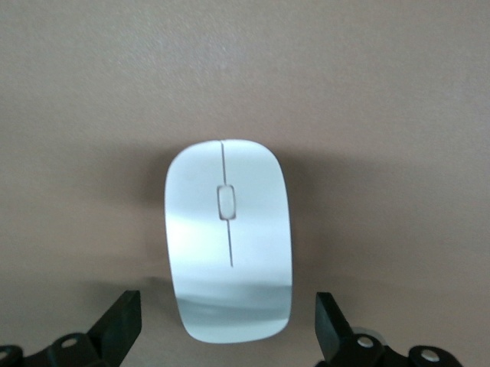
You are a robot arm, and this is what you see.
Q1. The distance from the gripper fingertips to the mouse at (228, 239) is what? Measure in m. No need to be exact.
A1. Around 0.05 m.

